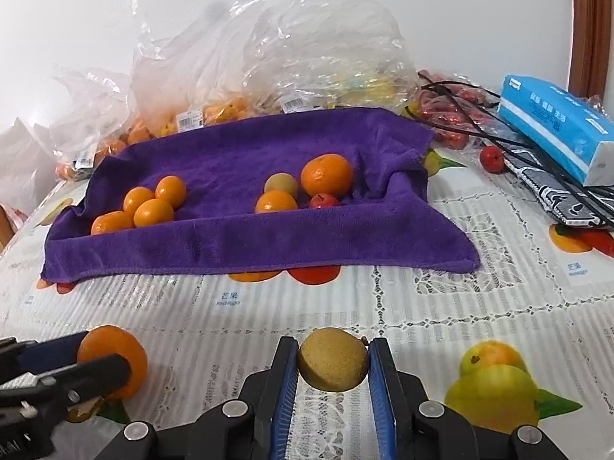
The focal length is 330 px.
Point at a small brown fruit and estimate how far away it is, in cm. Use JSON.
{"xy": [334, 363], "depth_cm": 10.5}
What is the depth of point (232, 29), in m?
0.289
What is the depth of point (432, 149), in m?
0.321
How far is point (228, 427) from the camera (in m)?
0.068
